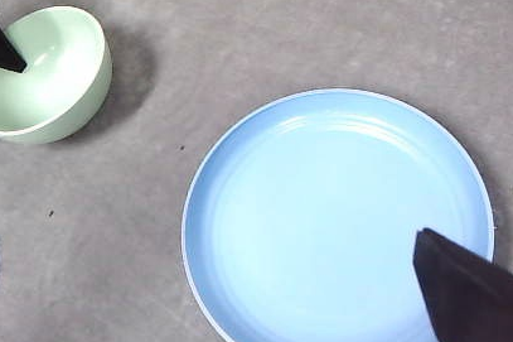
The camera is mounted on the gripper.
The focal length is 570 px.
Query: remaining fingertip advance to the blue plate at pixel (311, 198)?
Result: That'd be 0.253 m.
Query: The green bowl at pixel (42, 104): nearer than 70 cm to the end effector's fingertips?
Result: Yes.
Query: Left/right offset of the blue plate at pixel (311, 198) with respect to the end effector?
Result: Something like 0.076 m to the right.
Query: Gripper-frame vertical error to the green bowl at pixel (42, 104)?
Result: Go 0.113 m down.
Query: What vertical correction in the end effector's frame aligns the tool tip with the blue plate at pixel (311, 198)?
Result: Go 0.134 m down.
